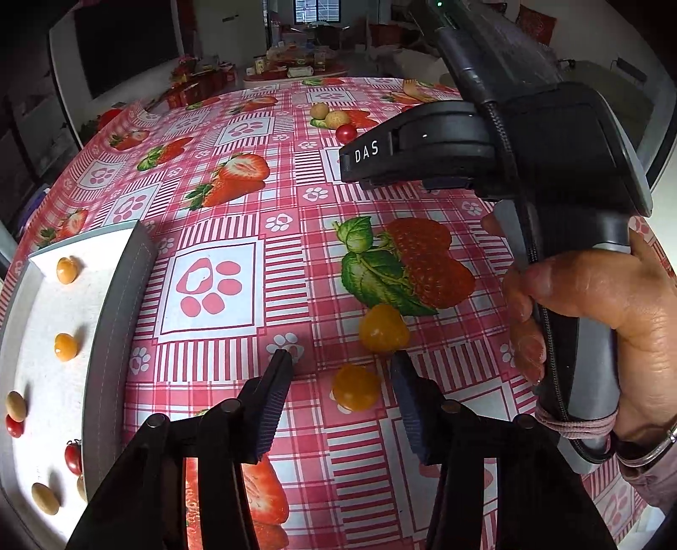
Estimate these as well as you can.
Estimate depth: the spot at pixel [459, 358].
5.0 inches.
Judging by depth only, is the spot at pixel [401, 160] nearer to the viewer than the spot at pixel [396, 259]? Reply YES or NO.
YES.
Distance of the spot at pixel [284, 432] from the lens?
Close to 4.2 inches.
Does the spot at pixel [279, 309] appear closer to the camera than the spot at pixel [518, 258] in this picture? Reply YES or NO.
NO.
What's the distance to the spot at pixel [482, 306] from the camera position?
That's 5.7 inches.
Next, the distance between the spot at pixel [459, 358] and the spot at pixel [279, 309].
Best guess: 4.0 inches.
